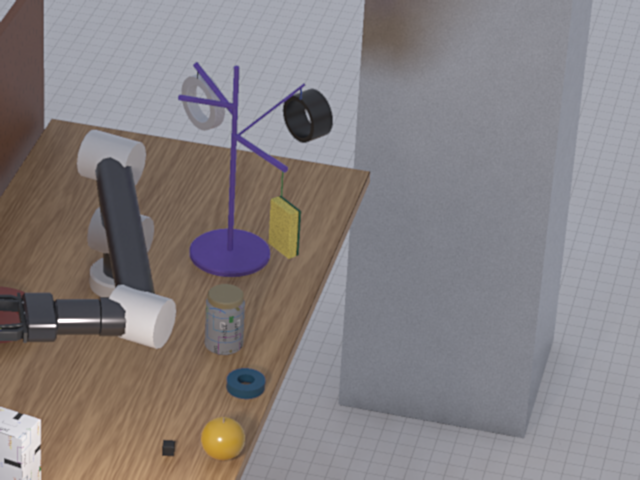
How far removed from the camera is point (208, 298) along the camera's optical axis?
5.066 meters

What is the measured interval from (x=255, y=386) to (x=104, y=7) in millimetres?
3082

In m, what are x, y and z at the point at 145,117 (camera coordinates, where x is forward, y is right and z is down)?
(7.387, -0.466, -0.327)

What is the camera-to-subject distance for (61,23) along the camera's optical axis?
7804 millimetres

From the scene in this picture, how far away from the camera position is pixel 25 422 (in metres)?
4.637

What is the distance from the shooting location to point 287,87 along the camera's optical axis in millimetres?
7561

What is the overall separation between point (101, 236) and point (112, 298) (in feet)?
1.416

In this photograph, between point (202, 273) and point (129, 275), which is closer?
point (129, 275)

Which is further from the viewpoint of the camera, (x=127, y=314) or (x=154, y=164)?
(x=154, y=164)

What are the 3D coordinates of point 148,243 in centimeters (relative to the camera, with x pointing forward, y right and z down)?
(523.7, -32.5, 0.7)

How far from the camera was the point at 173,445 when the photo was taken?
190.44 inches

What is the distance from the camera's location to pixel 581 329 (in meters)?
6.644

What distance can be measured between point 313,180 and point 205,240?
1.111 feet

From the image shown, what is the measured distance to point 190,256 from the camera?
537.0 cm

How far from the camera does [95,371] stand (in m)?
5.049

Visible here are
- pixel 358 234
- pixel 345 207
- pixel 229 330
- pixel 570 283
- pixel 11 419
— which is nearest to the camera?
pixel 11 419

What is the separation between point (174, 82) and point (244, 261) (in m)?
2.263

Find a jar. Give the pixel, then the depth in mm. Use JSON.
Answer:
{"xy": [224, 319], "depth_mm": 5061}
